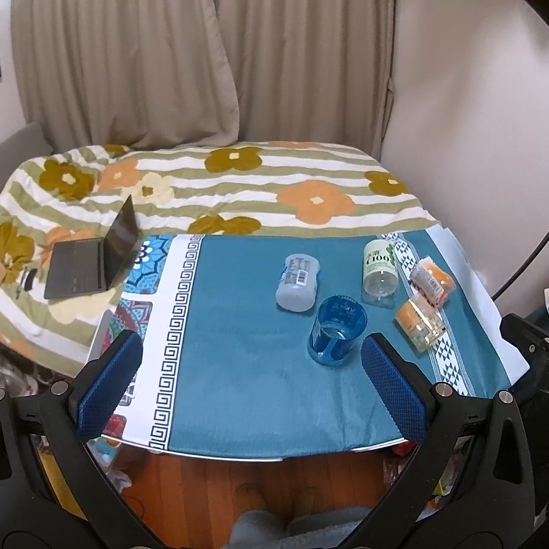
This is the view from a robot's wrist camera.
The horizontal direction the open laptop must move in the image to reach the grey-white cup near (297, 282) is right.
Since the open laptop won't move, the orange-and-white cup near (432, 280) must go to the left in the image to meet it.
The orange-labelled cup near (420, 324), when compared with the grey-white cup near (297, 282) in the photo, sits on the right.
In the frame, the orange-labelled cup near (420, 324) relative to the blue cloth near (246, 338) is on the right.
